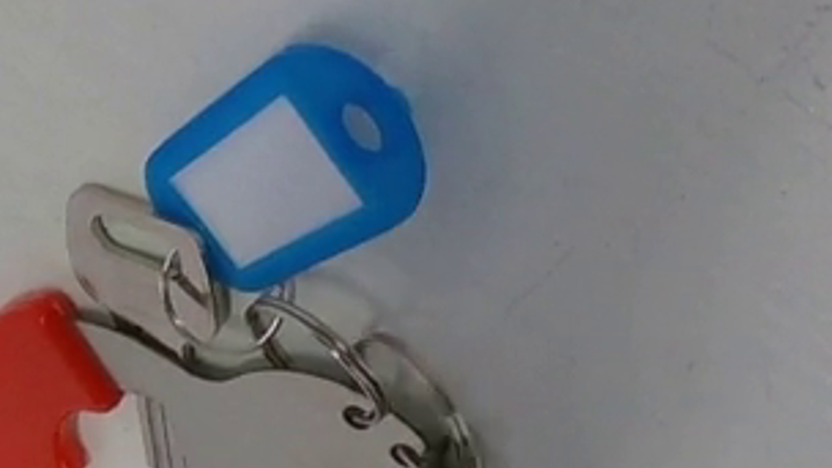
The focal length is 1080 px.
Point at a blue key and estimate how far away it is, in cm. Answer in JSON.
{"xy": [299, 168], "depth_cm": 11.7}
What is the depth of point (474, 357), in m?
0.134
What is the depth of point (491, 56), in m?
0.109
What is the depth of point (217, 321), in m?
0.141
